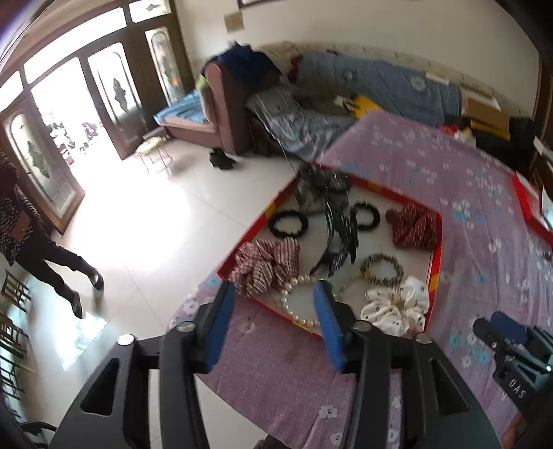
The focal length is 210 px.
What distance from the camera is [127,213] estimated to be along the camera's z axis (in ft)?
5.52

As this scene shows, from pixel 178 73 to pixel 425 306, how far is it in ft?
12.70

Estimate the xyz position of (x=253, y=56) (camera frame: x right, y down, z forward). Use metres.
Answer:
(-0.177, -1.399, 1.267)

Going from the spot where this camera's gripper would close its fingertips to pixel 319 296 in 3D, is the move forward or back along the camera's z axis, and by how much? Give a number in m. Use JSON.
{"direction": "back", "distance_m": 0.031}

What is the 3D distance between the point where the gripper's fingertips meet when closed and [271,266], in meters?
0.12

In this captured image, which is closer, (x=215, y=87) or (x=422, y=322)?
(x=422, y=322)

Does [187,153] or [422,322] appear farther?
[187,153]

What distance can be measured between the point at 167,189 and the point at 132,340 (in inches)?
79.37

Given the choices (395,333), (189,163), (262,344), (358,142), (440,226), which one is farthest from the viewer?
(189,163)

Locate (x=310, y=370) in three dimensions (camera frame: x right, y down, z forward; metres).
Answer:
(0.040, 0.157, 0.201)

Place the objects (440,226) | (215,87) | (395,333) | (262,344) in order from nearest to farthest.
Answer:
(395,333) → (262,344) → (440,226) → (215,87)

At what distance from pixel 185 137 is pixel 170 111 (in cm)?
51.5

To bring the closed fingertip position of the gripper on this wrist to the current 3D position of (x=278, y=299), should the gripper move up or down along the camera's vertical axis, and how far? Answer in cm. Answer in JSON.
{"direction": "down", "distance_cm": 5.0}

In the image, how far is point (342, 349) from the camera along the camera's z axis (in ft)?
0.21

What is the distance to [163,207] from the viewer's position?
5.337 ft

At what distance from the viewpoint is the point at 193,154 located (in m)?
2.11

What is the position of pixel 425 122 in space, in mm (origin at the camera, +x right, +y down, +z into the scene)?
(1109, -803, 1126)

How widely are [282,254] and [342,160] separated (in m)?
0.29

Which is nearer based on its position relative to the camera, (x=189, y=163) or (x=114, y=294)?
(x=114, y=294)

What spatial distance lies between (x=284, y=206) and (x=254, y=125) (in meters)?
1.59

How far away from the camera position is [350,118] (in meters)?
1.30

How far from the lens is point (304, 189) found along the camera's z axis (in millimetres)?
317

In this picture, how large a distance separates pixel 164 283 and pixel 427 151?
1.44 m

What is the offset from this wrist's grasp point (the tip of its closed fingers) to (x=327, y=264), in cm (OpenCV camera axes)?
(6.2, 0.5, 11.5)

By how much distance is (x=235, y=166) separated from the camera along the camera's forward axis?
1.82 m

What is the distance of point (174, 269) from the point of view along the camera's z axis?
1.23 metres

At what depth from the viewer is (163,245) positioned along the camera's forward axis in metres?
1.37
